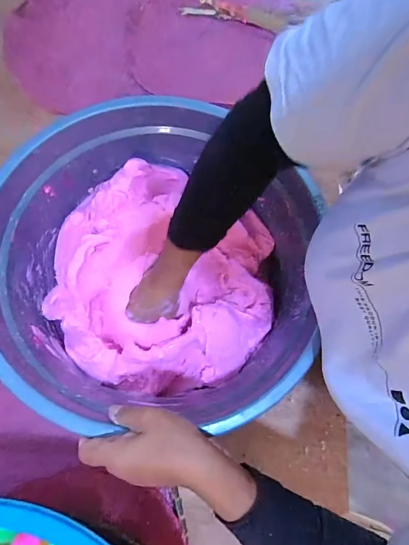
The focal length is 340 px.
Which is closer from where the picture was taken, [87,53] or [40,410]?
[40,410]

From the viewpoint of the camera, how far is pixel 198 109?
0.440m

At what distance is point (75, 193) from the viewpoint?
1.690 feet

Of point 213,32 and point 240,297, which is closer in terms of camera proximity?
point 240,297

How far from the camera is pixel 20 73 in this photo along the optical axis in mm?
650

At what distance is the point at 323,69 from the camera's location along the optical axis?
0.673 ft

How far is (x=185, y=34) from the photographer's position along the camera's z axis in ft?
2.189

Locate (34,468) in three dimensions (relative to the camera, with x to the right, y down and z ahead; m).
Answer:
(-0.231, 0.266, 0.461)

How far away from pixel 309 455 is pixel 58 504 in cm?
34.7

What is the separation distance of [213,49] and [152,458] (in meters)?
0.713

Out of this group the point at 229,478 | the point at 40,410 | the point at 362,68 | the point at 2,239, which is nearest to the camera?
the point at 362,68

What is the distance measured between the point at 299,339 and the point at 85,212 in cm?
35.7

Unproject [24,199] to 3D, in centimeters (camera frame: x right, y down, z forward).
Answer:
(-23.5, -9.5, 44.4)

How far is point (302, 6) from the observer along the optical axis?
67.7 cm

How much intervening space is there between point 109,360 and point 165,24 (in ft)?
2.113

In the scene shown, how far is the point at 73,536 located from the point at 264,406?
212 millimetres

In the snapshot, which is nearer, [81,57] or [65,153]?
[65,153]

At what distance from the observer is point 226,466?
29.9 centimetres

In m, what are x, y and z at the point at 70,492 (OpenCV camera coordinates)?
(-0.179, 0.295, 0.453)

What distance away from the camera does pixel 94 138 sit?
46.1cm

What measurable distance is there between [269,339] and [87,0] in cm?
75.0

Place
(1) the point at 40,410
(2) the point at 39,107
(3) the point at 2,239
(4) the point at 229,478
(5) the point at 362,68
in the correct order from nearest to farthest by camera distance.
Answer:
(5) the point at 362,68
(4) the point at 229,478
(1) the point at 40,410
(3) the point at 2,239
(2) the point at 39,107

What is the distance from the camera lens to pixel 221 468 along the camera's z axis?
0.297m
